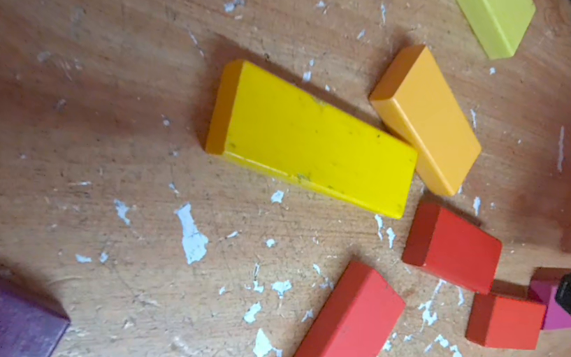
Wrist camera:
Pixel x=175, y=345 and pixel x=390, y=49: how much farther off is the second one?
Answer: Pixel x=390, y=49 is farther by 5.0 cm.
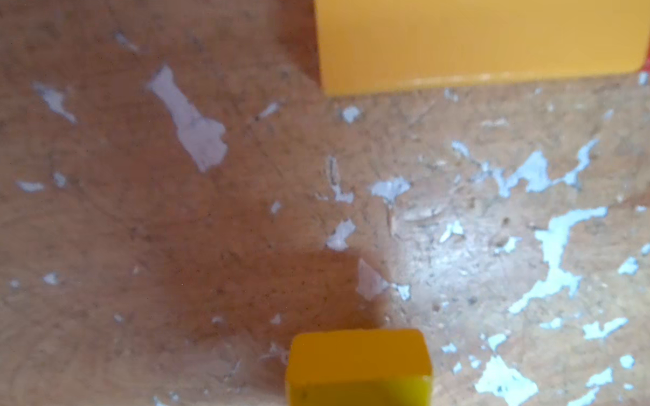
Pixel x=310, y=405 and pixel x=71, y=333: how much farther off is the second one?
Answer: Pixel x=71, y=333 is farther by 2.2 cm.
